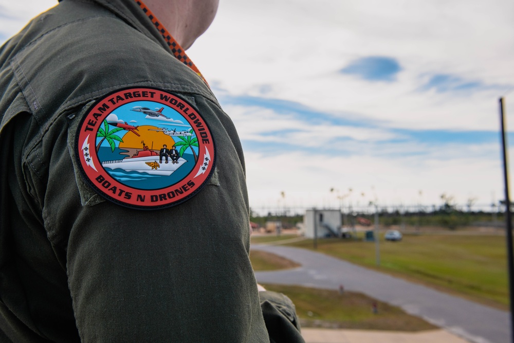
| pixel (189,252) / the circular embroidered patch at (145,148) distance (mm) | 75 |
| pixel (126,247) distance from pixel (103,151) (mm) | 65 |
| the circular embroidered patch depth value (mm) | 379 |
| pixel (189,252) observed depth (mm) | 356 |
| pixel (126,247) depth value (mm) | 351 |
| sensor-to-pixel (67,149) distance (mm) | 377 |
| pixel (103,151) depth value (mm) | 374 |
